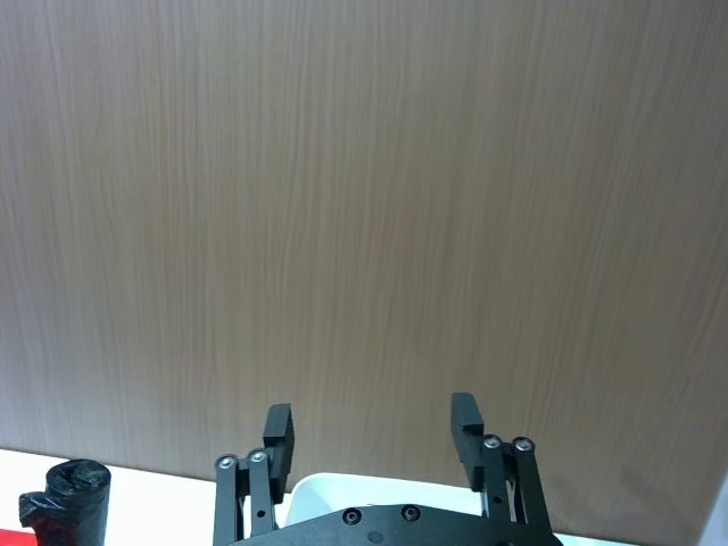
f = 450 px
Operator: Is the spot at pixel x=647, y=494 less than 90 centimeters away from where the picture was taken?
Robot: yes
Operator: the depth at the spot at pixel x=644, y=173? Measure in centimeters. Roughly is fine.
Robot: about 38 centimeters
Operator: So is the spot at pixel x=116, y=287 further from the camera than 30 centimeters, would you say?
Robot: yes
